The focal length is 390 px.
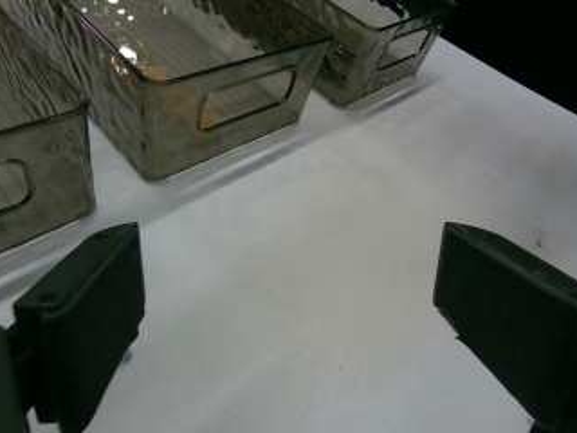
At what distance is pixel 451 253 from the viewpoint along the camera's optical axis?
9.3cm

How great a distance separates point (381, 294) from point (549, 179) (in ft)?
0.815

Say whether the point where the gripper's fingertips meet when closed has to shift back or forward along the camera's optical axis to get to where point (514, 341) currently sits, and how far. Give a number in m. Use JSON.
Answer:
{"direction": "back", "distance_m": 0.037}

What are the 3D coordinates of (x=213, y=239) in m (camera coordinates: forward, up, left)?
(0.237, -0.014, 0.046)

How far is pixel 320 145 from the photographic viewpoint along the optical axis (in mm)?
324

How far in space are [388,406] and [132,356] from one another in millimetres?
131

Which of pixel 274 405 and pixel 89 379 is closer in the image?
pixel 89 379

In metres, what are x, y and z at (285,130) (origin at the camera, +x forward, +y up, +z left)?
(0.323, 0.070, 0.003)

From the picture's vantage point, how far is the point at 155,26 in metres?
0.370

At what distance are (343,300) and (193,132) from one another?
0.137 meters

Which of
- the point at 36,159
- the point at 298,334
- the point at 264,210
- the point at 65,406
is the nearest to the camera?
the point at 65,406

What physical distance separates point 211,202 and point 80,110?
0.104m

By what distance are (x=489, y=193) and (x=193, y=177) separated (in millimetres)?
248

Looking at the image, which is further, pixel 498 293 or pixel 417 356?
pixel 417 356

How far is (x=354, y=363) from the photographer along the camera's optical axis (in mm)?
212

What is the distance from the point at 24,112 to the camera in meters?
0.254

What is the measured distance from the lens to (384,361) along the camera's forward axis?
0.716 ft

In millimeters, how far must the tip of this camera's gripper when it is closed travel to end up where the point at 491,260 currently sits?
51

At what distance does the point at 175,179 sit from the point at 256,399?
14.7 centimetres

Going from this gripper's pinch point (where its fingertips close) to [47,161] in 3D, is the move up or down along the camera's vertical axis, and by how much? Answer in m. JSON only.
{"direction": "up", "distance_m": 0.033}

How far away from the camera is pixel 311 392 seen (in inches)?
7.71

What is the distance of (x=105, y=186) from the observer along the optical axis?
239 millimetres

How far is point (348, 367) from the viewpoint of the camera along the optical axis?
0.210m

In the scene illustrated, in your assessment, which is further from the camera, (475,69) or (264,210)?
(475,69)

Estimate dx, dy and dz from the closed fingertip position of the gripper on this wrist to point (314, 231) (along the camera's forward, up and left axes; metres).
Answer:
(0.150, -0.003, -0.016)

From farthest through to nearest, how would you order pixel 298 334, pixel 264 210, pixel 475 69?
pixel 475 69
pixel 264 210
pixel 298 334

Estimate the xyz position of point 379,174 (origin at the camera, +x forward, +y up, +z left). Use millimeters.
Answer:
(321, 34, -73)
